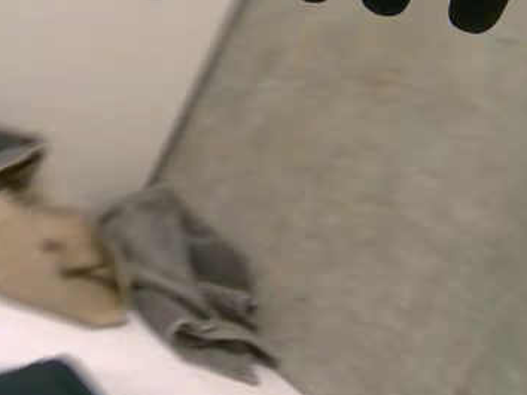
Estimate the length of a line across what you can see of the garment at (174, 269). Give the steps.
Actual span ≈ 30.1 cm
Opposite edges: (114, 209), (269, 364)
Span in pixels = sqrt((269 - 114)^2 + (364 - 209)^2) = 219 px
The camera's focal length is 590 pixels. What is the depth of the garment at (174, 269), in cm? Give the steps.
Depth = focal length * actual span / span in pixels = 590 * 30.1 / 219 = 81.1 cm
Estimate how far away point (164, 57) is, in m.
0.916
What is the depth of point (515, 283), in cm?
61.3
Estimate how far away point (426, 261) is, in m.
0.680
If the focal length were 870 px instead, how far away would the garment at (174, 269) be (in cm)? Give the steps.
Depth = focal length * actual span / span in pixels = 870 * 30.1 / 219 = 119.6 cm
